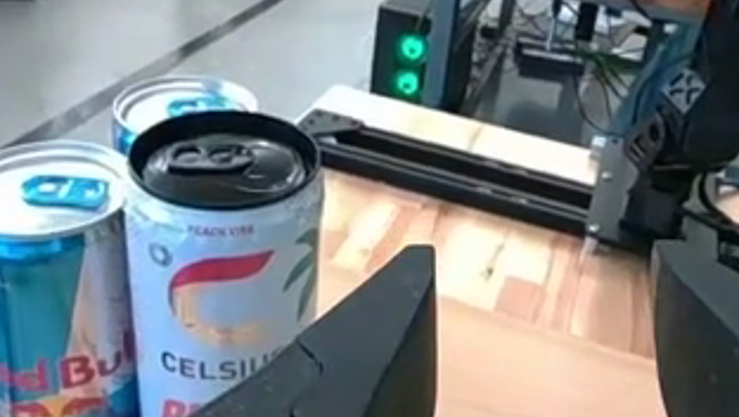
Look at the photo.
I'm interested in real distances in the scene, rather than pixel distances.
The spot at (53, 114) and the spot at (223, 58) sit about 71.2 centimetres from each other.
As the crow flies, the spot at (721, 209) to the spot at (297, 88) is 234.1 centimetres.
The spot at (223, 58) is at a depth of 313.9 centimetres.
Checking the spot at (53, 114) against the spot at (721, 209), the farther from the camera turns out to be the spot at (53, 114).
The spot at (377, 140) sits 84.3 centimetres from the camera.
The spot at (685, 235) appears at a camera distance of 70.3 centimetres.
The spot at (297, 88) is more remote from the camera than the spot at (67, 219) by 273.3 centimetres.
